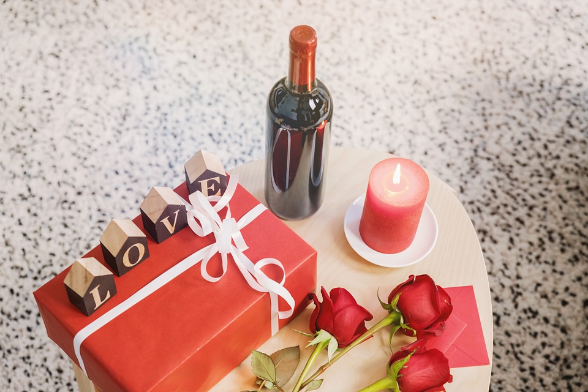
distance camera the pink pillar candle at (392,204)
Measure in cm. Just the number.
103.4
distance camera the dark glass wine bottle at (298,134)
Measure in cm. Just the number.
102.8
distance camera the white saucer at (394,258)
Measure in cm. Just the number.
110.2
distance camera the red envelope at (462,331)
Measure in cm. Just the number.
105.1
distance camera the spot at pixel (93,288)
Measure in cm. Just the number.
93.4
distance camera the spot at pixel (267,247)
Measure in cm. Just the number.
101.5
